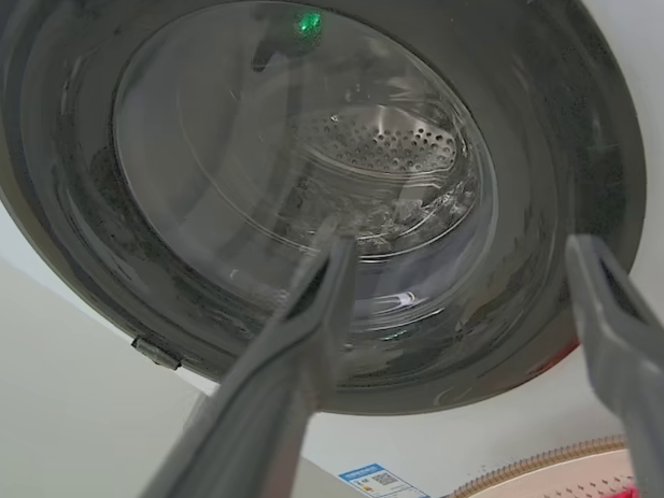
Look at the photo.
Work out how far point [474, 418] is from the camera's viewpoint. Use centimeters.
58.5 cm.

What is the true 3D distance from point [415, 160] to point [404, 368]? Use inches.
Looks like 7.7 in.

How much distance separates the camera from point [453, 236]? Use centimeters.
Depth: 46.2 cm.

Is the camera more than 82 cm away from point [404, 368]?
No

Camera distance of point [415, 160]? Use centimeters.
It's roughly 45.1 cm from the lens.

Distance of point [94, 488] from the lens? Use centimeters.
It's roughly 139.4 cm from the lens.

